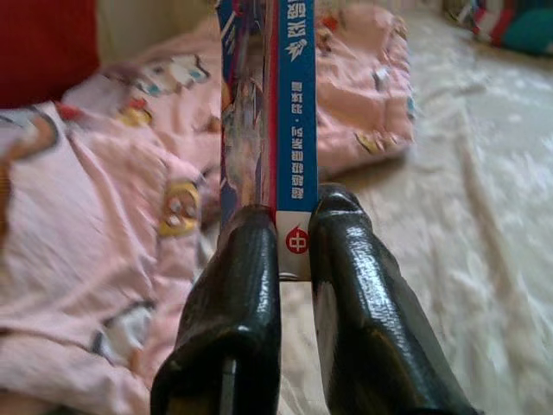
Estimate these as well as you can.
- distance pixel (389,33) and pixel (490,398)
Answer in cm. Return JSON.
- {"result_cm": 78.4}
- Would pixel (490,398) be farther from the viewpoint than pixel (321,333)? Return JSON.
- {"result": true}
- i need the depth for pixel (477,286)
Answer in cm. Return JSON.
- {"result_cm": 39.4}
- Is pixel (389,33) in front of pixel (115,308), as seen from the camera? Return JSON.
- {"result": false}
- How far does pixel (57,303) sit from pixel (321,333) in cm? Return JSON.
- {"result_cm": 33.9}
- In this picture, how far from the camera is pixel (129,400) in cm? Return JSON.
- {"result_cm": 30.4}
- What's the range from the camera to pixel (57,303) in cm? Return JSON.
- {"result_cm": 32.7}
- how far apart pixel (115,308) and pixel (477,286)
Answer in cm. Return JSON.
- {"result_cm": 39.7}
